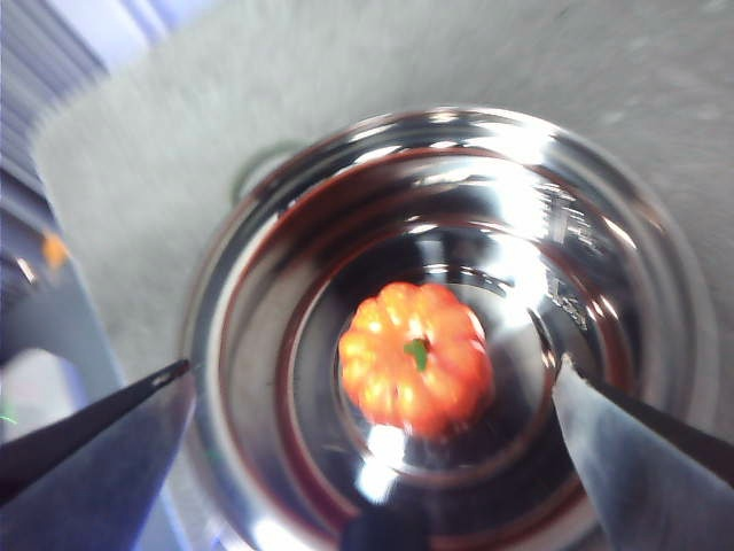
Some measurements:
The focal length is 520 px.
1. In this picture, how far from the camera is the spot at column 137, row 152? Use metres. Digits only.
0.517
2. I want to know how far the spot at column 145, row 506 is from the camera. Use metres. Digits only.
0.105
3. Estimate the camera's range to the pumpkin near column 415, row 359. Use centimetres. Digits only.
24.7
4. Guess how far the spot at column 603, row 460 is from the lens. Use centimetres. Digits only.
10.8
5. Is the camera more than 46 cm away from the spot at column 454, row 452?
No
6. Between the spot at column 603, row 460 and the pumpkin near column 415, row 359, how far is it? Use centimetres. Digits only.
14.2
